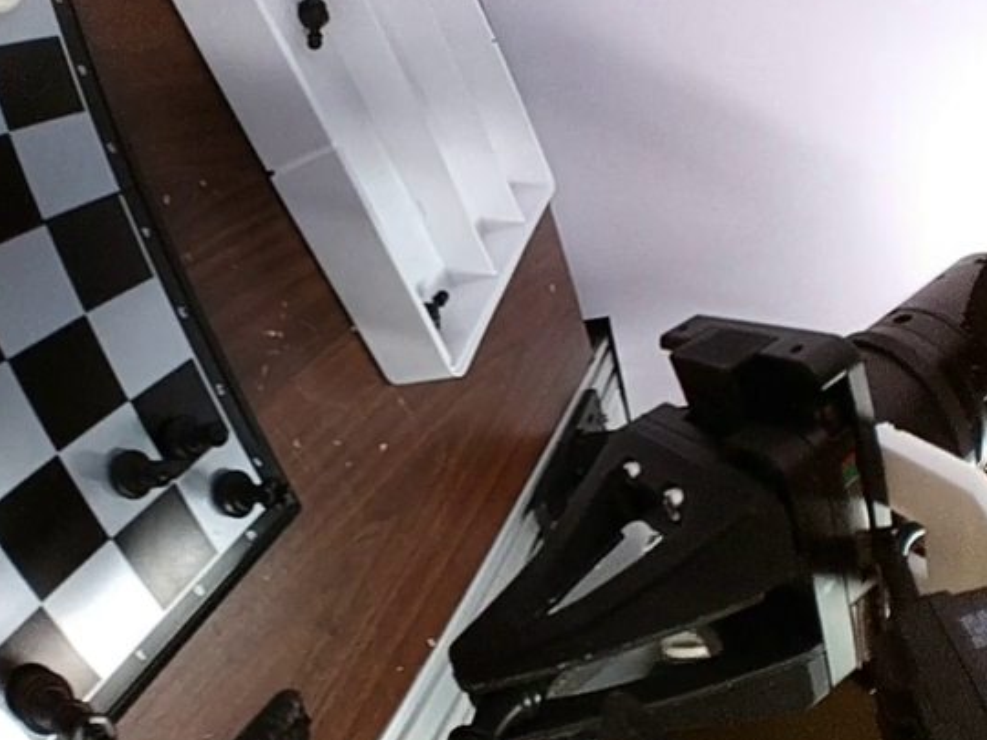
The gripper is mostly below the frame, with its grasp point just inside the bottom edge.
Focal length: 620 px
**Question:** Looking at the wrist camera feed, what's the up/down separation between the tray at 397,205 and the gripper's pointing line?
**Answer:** 5.0 centimetres up.

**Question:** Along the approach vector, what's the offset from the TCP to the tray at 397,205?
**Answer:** Roughly 30.9 centimetres.

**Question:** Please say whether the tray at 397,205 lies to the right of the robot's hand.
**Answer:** Nope.

